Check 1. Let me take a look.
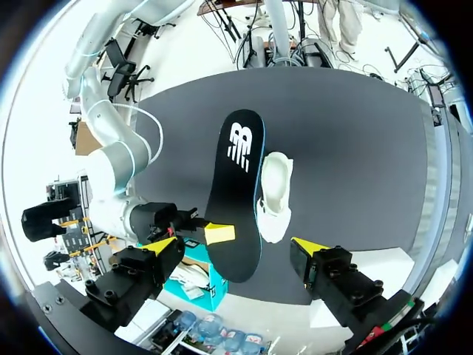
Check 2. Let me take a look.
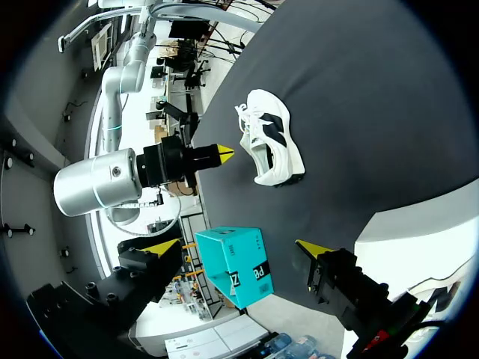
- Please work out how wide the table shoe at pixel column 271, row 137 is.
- 134 millimeters
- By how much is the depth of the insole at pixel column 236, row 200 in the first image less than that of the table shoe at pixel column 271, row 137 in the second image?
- 144 millimeters
